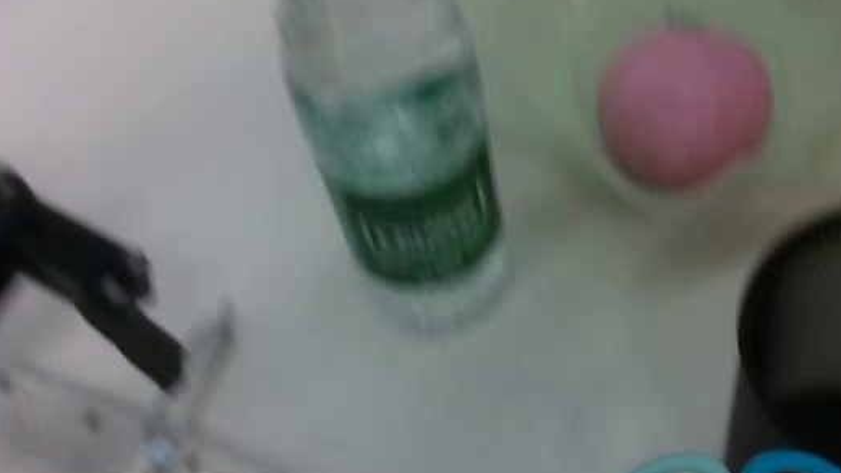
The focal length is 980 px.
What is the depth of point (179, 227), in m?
0.412
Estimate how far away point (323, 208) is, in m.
0.410
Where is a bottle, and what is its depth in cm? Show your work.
Location: (381, 70)
Opposite edges: (301, 122), (480, 80)
Size in pixels = √((480 - 301)² + (122 - 80)²) = 184 px
Actual size ≈ 5.5 cm
Distance from the camera = focal length × actual size / size in pixels = 980 × 5.5 / 184 = 29.3 cm
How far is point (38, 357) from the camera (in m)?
0.383
